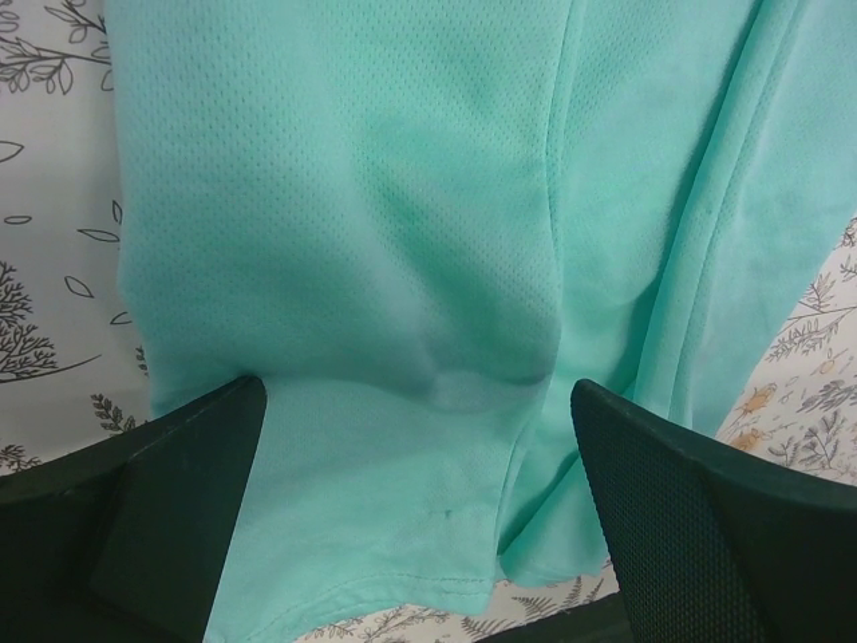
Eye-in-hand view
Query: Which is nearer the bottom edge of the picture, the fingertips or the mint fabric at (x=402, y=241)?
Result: The fingertips.
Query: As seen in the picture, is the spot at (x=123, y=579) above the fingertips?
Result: No.
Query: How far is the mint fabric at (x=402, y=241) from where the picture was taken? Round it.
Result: Around 0.14 metres.
